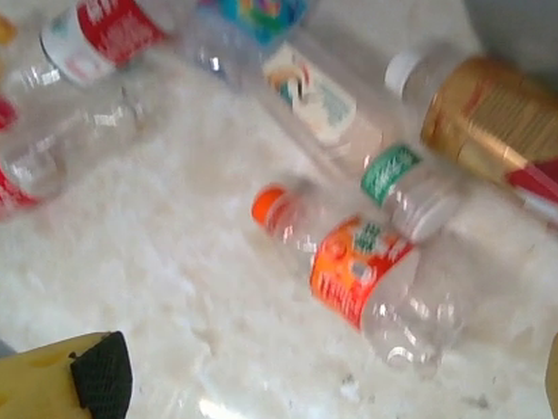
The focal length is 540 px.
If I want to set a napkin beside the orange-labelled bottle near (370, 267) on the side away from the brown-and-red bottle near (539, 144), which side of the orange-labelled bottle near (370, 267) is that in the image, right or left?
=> Left
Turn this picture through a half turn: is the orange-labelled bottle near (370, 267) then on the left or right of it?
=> Left
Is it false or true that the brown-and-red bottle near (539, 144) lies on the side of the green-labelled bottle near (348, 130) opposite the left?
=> True
